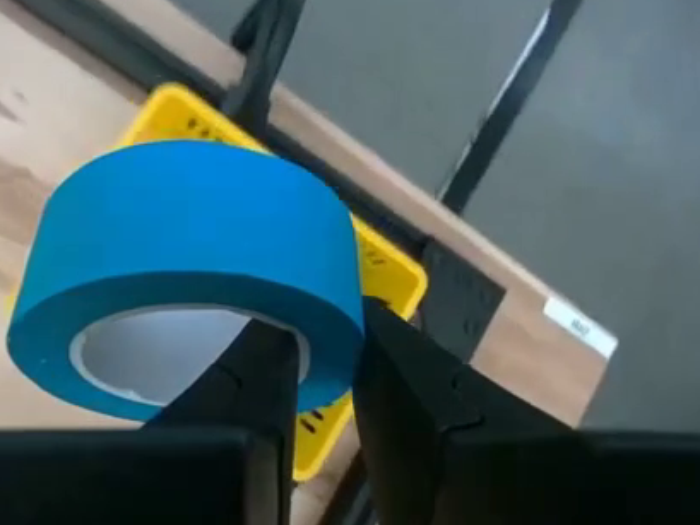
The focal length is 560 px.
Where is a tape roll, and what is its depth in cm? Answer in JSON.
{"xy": [195, 235], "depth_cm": 7.7}
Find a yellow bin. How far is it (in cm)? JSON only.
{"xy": [177, 117], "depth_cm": 23.7}
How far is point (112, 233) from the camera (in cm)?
7.8
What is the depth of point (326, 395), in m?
0.10
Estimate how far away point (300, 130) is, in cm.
30.5
